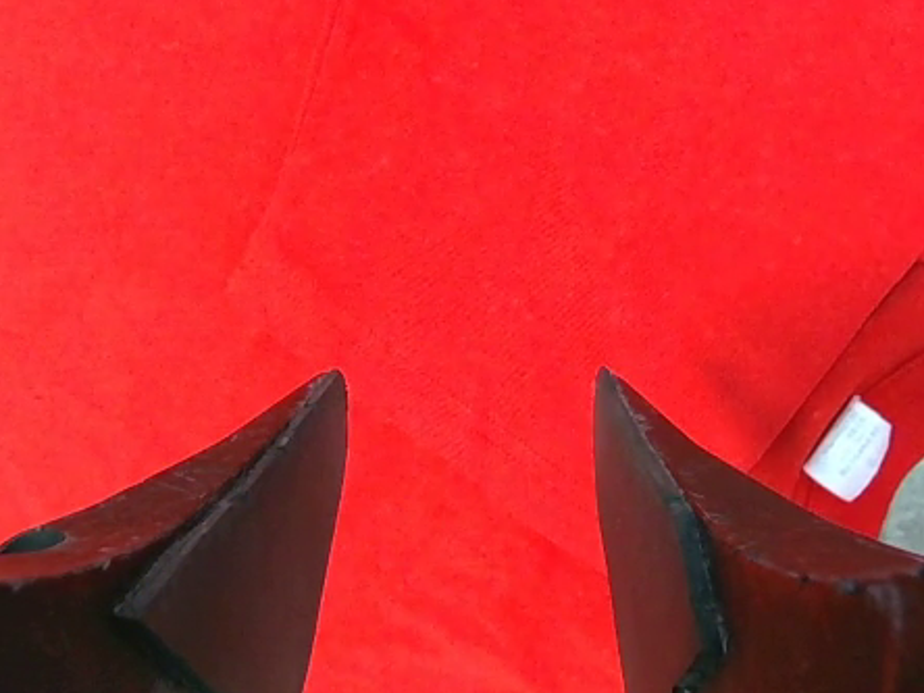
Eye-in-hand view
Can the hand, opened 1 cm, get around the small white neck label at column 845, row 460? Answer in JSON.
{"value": false}
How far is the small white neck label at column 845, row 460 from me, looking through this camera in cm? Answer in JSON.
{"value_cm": 23.3}
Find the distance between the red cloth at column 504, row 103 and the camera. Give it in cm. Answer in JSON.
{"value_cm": 23.7}
